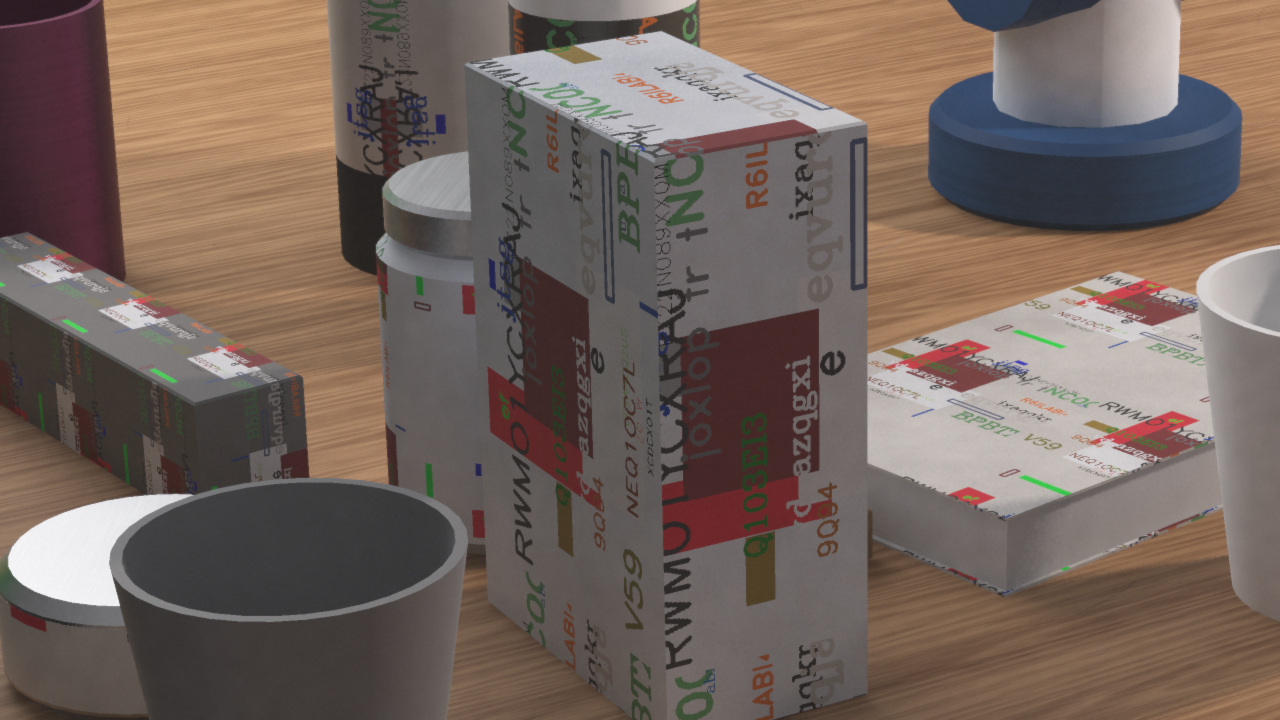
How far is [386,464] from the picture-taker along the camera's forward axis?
1056mm

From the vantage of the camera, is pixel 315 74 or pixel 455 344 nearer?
pixel 455 344

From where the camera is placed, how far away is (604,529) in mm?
873

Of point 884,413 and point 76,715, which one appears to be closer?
point 76,715

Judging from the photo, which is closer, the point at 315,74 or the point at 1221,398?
the point at 1221,398

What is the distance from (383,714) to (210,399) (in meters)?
0.250

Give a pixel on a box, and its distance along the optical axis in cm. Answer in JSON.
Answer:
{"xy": [673, 374], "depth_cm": 82.9}

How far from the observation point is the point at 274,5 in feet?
5.331

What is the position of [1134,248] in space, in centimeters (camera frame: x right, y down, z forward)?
(18.7, -4.2, 124.1)

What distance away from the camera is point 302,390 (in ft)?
3.328

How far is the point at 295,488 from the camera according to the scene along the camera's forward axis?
82.2 centimetres

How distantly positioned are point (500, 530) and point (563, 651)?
0.145 feet

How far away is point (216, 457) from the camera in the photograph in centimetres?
100.2

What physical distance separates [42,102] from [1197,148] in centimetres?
43.6

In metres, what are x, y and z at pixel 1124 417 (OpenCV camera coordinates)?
(0.149, 0.018, 1.011)

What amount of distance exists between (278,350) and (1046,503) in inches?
12.80

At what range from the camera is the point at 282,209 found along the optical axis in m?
1.312

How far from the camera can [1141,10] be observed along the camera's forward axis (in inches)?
49.51
